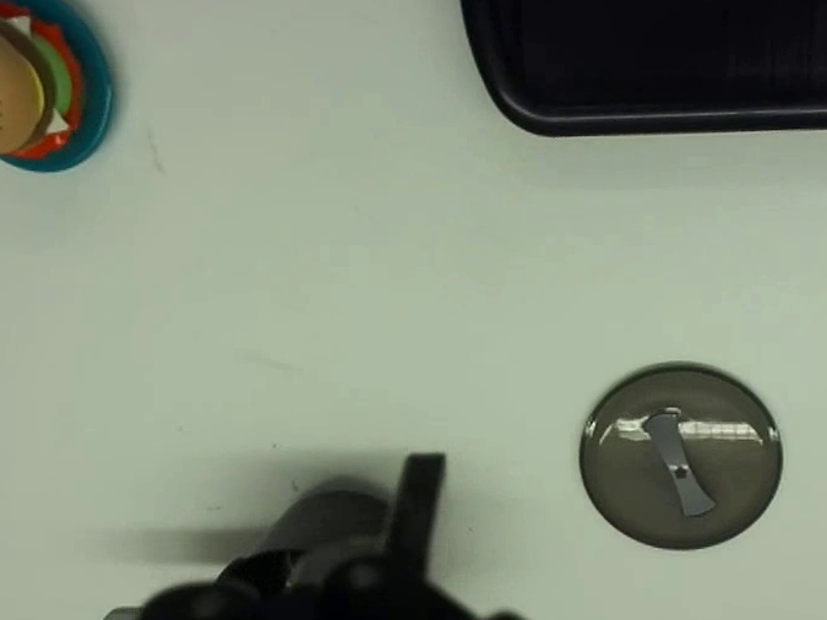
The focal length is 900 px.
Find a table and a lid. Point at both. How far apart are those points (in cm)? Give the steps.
Table: pixel (310, 262), depth ≈ 50.8 cm
Lid: pixel (634, 502), depth ≈ 52.4 cm
Gap across the image ≈ 23.1 cm
Depth gap = 52.4 − 50.8 = 1.6 cm
Straight-line distance = √(gap across the image² + depth gap²) = √(23.1² + 1.6²) = 23.2 cm
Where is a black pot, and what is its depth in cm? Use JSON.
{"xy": [321, 517], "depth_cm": 50.4}
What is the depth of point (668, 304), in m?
0.488
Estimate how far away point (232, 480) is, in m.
0.561
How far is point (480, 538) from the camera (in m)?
0.549
